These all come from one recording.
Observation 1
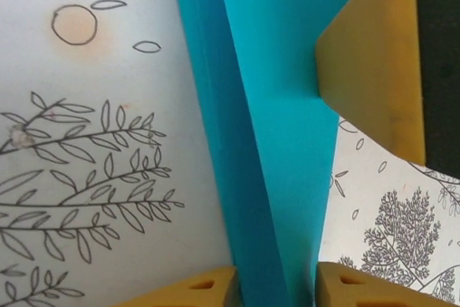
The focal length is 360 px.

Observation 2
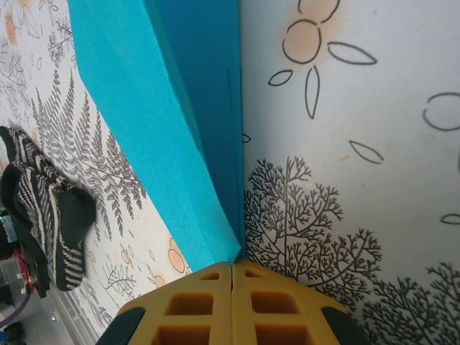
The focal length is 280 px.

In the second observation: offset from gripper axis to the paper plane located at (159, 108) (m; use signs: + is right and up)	-0.024, 0.050
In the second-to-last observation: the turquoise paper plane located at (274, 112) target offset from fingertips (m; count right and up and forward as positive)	-0.001, 0.043, 0.011
